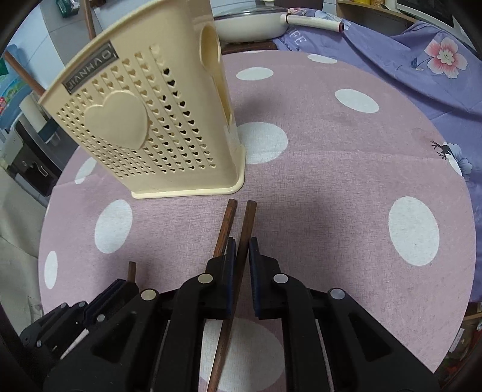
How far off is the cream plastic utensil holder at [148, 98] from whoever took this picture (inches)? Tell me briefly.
It's 3.3 inches away.
